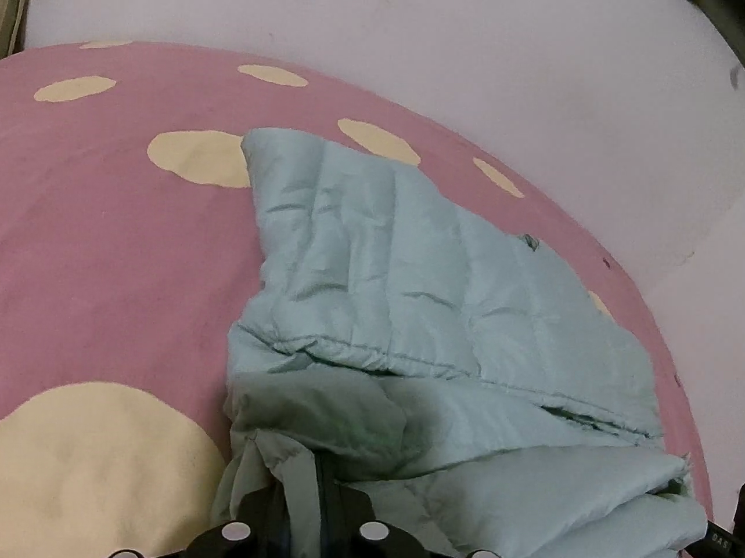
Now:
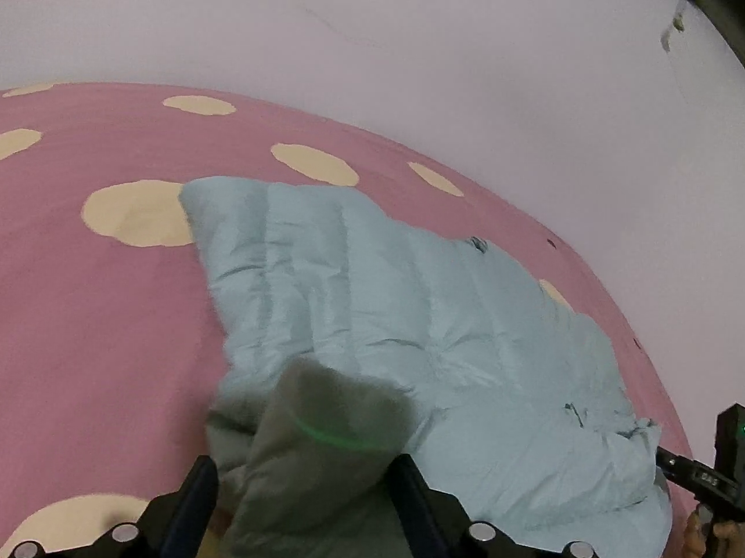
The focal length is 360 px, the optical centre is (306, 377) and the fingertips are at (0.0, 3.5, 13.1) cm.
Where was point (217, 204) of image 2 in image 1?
[275, 147]
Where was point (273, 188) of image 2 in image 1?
[331, 145]
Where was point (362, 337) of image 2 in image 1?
[397, 284]
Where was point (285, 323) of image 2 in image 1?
[324, 252]
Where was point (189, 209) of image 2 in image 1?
[248, 153]
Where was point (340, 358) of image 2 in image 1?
[371, 299]
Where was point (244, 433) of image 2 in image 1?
[264, 342]
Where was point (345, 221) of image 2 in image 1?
[396, 183]
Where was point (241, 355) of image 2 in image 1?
[276, 275]
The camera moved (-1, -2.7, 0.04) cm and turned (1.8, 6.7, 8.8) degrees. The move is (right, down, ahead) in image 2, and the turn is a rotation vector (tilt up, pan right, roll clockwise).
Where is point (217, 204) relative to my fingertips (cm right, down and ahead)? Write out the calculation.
Match in image 1: (275, 147)
Lens distortion: too large to triangulate
Estimated depth ≈ 18.5 cm
Right of the camera ≈ -5.1 cm
Down from the camera ≈ -9.9 cm
Offset = (right, down, depth) - fingertips = (-5.1, -9.9, 18.5) - (0.0, 3.5, 13.1) = (-5.1, -13.4, 5.4) cm
Would the fingertips close on that exact spot? no
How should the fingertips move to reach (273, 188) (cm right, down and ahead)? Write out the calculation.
Match in image 1: (331, 145)
Lens distortion: too large to triangulate
Estimated depth ≈ 20.5 cm
Right of the camera ≈ -2.1 cm
Down from the camera ≈ -11.9 cm
Offset = (right, down, depth) - fingertips = (-2.1, -11.9, 20.5) - (0.0, 3.5, 13.1) = (-2.1, -15.4, 7.4) cm
Would the fingertips close on that exact spot? no
